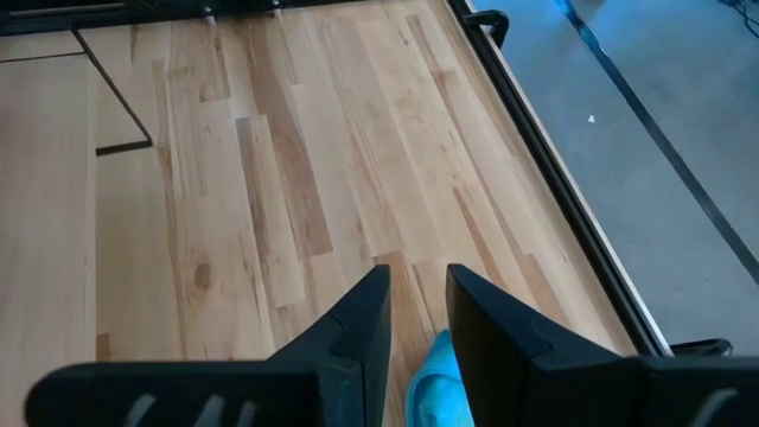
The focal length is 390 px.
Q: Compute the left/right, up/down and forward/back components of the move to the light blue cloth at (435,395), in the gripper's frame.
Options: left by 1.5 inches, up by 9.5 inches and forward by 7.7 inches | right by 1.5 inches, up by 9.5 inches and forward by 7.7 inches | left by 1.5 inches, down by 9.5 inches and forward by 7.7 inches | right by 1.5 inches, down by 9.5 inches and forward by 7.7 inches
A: right by 1.5 inches, down by 9.5 inches and forward by 7.7 inches
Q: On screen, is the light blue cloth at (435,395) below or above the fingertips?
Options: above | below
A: below
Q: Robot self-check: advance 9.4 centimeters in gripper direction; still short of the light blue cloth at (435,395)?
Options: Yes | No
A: Yes
